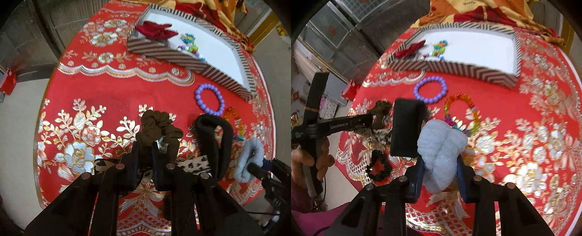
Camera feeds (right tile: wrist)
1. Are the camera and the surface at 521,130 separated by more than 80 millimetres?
yes
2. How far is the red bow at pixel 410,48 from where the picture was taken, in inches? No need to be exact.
roughly 10 inches
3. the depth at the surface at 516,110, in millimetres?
roughly 152 millimetres
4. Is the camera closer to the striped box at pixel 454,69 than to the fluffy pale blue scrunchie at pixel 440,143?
no
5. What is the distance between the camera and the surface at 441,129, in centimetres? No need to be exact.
roughly 12 centimetres
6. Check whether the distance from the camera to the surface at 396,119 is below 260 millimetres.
yes
